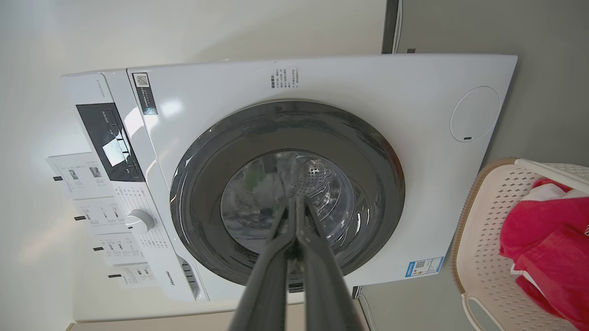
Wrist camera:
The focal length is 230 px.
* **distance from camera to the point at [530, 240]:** 0.347 meters.
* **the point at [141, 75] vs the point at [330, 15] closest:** The point at [141, 75].
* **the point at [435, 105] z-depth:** 0.419 meters.
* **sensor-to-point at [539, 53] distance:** 0.374 meters.
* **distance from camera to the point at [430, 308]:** 0.741 meters.
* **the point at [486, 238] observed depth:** 0.425 meters.
